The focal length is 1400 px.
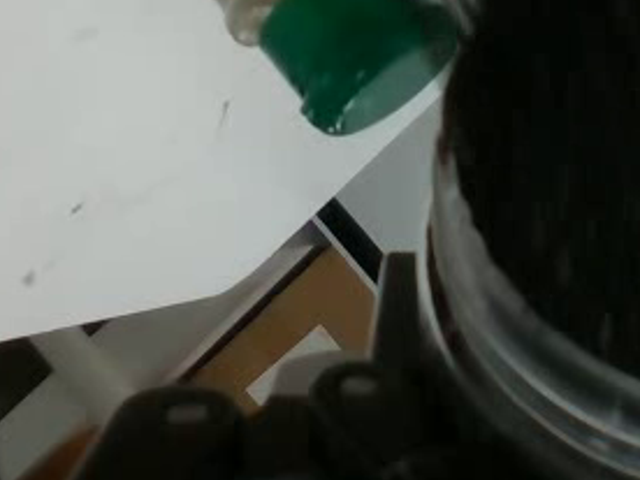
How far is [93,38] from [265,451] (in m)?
0.305

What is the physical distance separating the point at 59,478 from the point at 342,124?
41.51 inches

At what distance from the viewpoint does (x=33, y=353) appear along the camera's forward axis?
1.329 m

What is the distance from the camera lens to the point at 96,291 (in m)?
0.651

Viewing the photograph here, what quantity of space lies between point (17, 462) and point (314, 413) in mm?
1193

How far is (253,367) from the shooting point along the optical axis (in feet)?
4.661

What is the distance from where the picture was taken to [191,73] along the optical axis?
50.7cm

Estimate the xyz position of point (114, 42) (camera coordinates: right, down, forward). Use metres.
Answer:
(-0.064, -0.062, 0.442)

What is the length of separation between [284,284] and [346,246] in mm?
425

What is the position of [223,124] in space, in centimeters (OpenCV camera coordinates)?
(-4.0, -4.8, 58.0)

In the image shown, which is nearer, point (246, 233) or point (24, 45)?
point (24, 45)

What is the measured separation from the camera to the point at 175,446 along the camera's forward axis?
132 millimetres

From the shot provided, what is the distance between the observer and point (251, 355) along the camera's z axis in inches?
55.98

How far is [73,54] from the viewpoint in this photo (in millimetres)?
428

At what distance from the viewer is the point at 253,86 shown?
0.566m

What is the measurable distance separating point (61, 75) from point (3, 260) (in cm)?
12.3

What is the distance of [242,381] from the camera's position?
1.427 meters

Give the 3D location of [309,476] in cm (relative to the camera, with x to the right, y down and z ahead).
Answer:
(-0.1, 2.3, 13.9)
